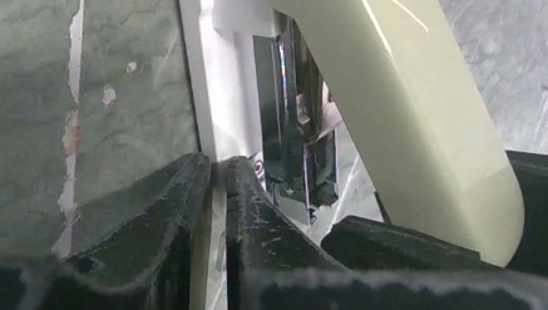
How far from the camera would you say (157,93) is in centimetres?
13.4

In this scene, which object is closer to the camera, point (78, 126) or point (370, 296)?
point (370, 296)

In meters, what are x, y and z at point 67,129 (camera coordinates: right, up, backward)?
(-0.046, 0.006, -0.119)

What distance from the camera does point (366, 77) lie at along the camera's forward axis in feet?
0.341

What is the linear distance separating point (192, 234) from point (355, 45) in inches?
1.81

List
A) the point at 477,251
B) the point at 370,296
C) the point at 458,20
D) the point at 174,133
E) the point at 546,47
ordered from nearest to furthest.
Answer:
the point at 370,296
the point at 477,251
the point at 174,133
the point at 458,20
the point at 546,47

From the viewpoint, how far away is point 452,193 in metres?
0.107

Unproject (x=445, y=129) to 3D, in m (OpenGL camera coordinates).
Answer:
(0.033, 0.005, -0.106)

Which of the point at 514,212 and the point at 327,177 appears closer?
the point at 514,212

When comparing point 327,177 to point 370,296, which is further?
point 327,177

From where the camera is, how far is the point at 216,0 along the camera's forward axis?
0.126 metres

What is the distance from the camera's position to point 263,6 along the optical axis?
4.68 inches

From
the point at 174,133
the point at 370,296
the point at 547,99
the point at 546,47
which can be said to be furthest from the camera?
the point at 547,99

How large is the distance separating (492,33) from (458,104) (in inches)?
7.93

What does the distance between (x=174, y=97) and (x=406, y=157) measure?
2.45 inches

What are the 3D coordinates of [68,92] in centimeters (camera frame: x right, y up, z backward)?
(-4.5, 1.4, -11.6)

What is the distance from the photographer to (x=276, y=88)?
135mm

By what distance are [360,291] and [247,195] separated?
0.078m

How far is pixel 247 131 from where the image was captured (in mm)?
148

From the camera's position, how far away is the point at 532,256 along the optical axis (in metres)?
0.133

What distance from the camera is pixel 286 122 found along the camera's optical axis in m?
0.138
